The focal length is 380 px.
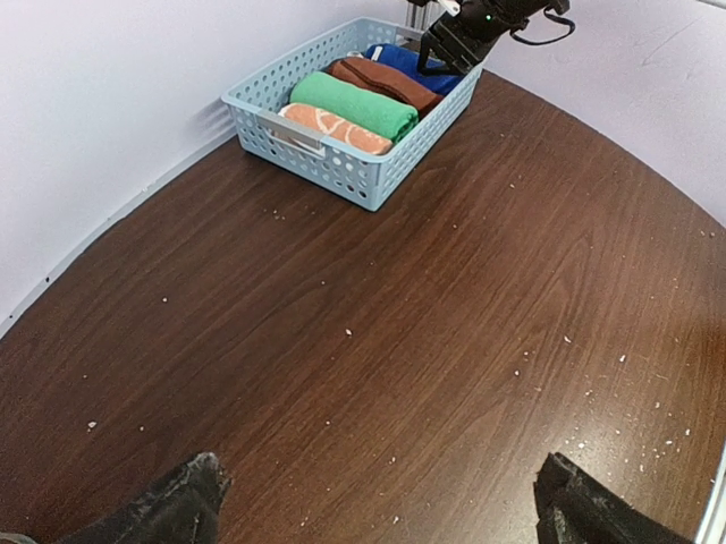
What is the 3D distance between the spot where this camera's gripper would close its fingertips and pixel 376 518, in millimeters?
197

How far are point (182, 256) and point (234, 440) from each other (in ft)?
0.62

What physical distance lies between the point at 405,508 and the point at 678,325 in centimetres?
36.3

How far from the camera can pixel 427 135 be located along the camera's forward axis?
0.39 metres

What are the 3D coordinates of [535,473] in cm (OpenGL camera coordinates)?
(13.4, -15.6, -26.7)

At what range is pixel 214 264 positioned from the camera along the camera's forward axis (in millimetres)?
348

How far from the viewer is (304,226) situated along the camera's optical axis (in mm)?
376

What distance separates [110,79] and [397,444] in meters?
0.44

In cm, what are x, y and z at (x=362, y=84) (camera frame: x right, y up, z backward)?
(-1.2, 23.9, -41.6)

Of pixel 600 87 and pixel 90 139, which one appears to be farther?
pixel 600 87

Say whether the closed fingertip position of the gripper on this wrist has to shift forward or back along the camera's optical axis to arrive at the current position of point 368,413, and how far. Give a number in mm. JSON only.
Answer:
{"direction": "forward", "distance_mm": 196}

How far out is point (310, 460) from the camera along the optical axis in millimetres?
267

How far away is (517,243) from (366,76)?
0.859ft

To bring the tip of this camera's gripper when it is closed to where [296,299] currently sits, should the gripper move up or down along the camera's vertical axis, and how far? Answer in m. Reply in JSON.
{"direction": "up", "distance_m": 0.039}

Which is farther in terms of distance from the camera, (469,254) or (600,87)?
(600,87)

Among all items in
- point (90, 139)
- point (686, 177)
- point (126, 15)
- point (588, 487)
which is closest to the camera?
point (588, 487)

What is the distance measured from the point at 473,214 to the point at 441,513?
29.4cm

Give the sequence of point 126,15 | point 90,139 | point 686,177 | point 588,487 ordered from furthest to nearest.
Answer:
point 686,177, point 90,139, point 126,15, point 588,487

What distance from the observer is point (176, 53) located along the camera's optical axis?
0.33 meters

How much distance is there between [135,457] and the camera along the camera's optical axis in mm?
252

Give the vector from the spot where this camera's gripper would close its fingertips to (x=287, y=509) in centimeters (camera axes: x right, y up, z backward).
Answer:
(-6.5, -11.6, -15.4)

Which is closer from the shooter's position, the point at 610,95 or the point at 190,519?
the point at 190,519

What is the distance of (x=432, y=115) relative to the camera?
13.95 inches

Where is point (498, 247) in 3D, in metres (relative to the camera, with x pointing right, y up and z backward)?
(0.130, 0.037, -0.377)

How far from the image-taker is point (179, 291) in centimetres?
33.1

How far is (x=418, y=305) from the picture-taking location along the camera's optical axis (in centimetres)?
33.9

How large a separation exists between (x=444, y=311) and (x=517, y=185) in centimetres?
20.2
